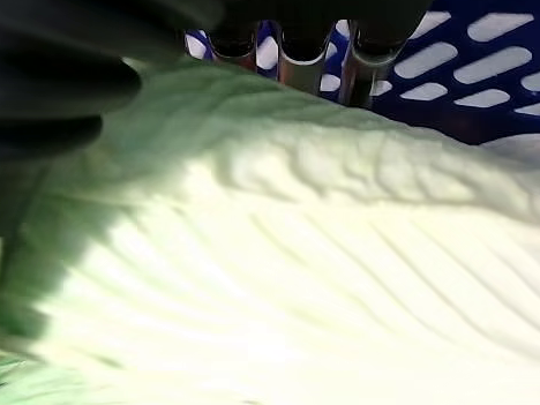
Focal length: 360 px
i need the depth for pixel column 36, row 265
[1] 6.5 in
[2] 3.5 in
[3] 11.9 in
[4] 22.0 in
2
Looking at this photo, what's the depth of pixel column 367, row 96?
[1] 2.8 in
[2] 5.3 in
2
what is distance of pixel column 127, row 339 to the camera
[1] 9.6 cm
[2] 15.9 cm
1
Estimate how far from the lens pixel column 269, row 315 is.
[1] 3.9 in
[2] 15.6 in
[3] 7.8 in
1
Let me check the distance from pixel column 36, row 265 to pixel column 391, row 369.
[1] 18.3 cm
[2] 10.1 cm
2
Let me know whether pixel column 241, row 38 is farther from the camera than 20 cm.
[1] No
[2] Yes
1
